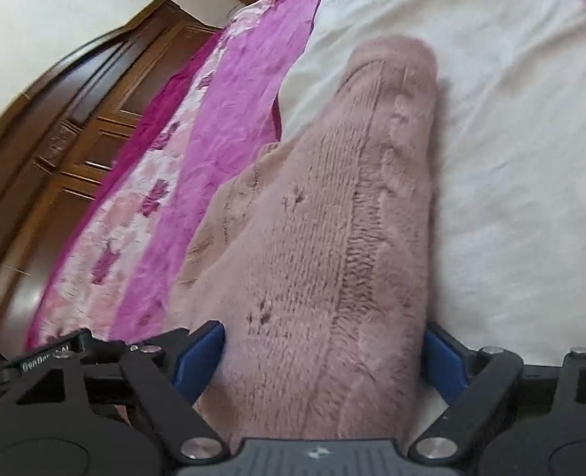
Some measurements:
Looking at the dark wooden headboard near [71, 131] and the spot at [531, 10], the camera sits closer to the spot at [531, 10].
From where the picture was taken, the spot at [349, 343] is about 11 cm away.
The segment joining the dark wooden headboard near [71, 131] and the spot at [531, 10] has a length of 142 cm.
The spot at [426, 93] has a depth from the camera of 17 cm.
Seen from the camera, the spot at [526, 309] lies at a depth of 10 cm.
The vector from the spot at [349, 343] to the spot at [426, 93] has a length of 13 cm.
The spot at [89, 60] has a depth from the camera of 135 cm.
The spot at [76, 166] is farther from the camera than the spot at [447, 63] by 91 cm.
